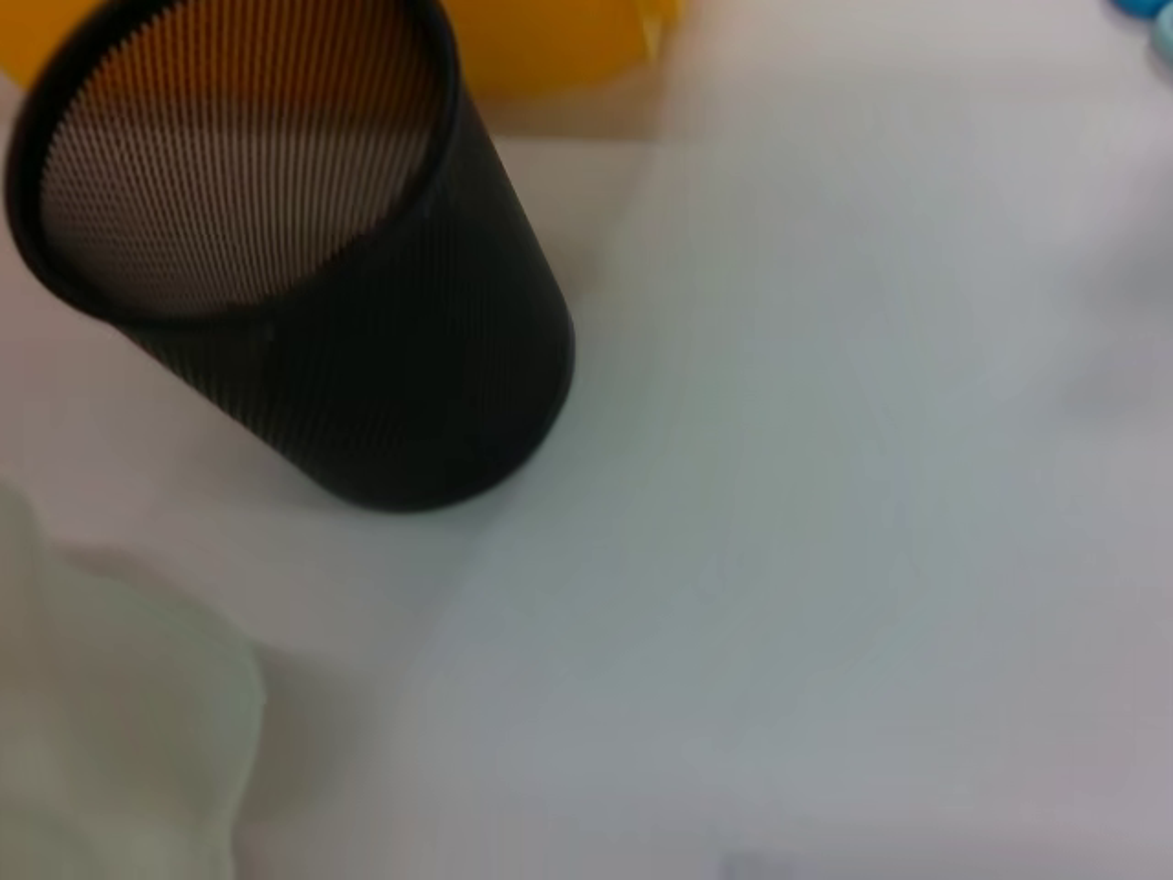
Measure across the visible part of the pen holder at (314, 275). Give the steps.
True span ≈ 7.8 cm
Opposite edges: (196, 390), (452, 34)
Span in pixels = √((452 - 196)² + (390 - 34)²) = 438 px
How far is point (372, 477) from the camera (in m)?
0.248
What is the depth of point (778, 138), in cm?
28.8
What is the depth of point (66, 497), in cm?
29.5
